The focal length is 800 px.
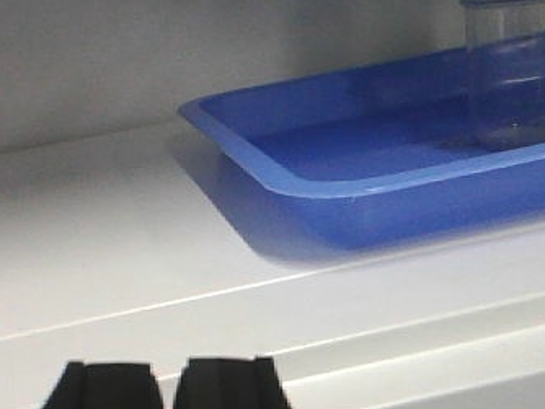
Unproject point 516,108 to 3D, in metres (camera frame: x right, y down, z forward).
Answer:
(0.123, -0.049, 0.433)

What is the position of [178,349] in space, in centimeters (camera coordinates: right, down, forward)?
(-3.0, 4.7, 26.0)

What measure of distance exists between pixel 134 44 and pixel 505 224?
36.8 cm

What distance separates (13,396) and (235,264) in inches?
4.33

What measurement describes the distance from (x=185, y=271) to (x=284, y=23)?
1.206ft

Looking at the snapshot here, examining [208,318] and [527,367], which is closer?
[527,367]

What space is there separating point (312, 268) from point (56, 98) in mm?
361

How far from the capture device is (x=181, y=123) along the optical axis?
613mm

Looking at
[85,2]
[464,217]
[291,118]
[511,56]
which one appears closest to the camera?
[464,217]

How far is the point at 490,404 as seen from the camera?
236mm

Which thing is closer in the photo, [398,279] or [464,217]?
[398,279]

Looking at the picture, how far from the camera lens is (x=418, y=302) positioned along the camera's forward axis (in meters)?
0.274

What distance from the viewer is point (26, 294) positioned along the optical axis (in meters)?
0.318

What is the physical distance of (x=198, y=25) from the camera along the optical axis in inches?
24.56

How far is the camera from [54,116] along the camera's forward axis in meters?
0.607

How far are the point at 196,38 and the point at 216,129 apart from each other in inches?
8.67

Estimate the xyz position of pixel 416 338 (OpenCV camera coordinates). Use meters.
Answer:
(0.043, 0.041, 0.253)

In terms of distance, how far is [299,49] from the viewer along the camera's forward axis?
2.146ft

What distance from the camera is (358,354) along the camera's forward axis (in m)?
0.249

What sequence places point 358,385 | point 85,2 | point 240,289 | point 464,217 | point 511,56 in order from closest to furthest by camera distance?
point 358,385 → point 240,289 → point 464,217 → point 511,56 → point 85,2

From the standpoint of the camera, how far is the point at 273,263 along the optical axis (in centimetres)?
31.8

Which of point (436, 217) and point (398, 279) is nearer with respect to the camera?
point (398, 279)

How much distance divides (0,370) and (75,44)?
1.276ft
